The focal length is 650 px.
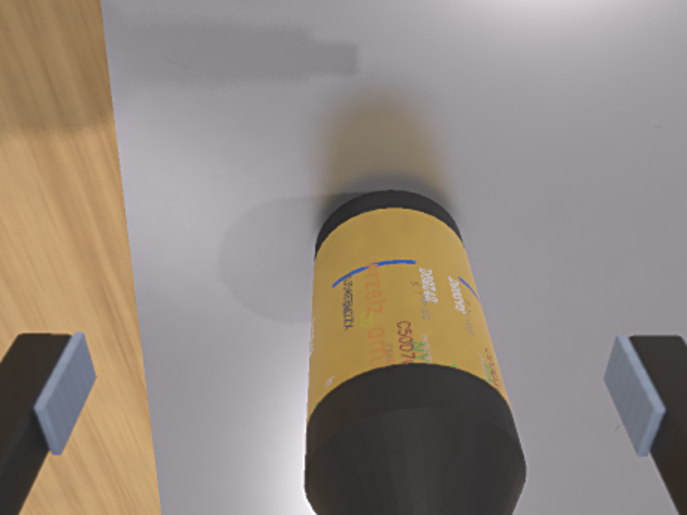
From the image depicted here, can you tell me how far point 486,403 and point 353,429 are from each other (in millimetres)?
40

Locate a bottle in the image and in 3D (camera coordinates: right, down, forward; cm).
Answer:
[406, 409], at (1.8, 4.2, 18.0)

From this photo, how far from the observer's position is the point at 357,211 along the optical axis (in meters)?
0.268

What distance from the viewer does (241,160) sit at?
26.7 cm

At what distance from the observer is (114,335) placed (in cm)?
32.5

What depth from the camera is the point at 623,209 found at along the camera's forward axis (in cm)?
28.3

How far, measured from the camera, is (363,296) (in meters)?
0.223

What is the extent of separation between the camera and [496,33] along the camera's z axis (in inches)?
9.28

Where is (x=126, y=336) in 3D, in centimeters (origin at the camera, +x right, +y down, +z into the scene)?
(-10.8, 3.9, 32.6)

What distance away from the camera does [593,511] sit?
41.6 cm

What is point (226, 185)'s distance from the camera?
274 millimetres

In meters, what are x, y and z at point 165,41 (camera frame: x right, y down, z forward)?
(-0.066, -0.081, 0.237)

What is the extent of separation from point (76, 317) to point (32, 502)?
0.160 metres
